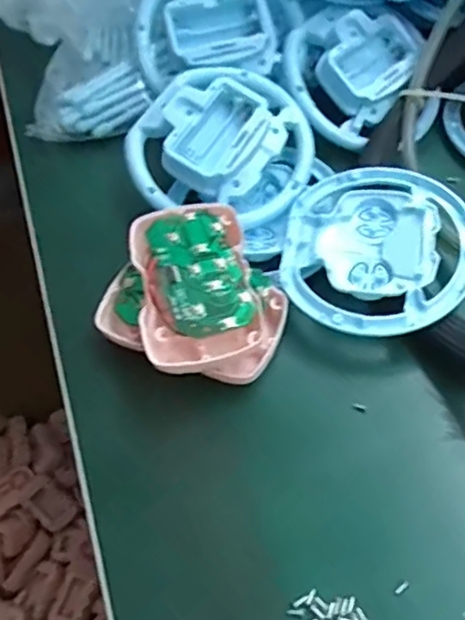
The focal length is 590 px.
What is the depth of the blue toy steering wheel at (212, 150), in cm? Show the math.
Edges: (124, 150), (315, 150)
Physical size ≈ 11.0 cm
Size in the image = 315 − 124 = 191 px
Distance from the camera = focal length × physical size / size in the image = 590 × 11.0 / 191 = 34.0 cm
